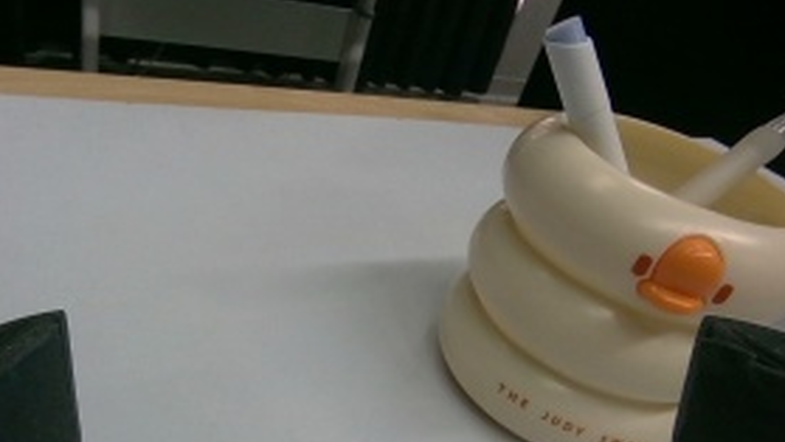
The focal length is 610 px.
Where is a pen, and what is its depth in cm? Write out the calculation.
Pixel: (569, 43)
Endpoints: (564, 104), (607, 91)
Apparent span = √((607 − 564)² + (104 − 91)²) = 45 px
Actual span ≈ 1.3 cm
Depth = focal length × actual span ÷ apparent span = 610 × 1.3 ÷ 45 = 17.6 cm
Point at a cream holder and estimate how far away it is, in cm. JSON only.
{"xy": [606, 263], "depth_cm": 17.4}
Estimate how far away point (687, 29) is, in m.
1.032
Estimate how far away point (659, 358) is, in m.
0.183
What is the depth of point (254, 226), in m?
0.297
